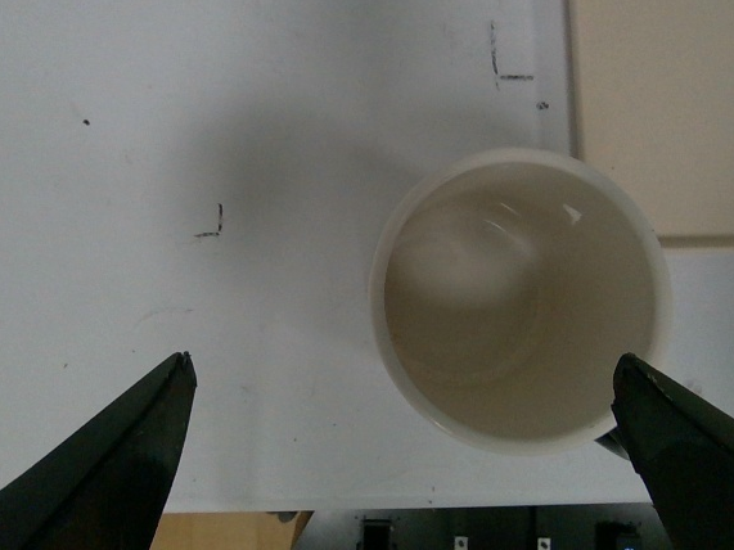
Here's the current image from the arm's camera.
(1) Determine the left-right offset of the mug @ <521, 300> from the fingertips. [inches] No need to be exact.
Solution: 3in to the right, more or less.
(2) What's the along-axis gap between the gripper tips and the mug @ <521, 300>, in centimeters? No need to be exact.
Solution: 12cm from the fingertips.
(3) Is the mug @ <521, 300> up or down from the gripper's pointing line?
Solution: Move down.
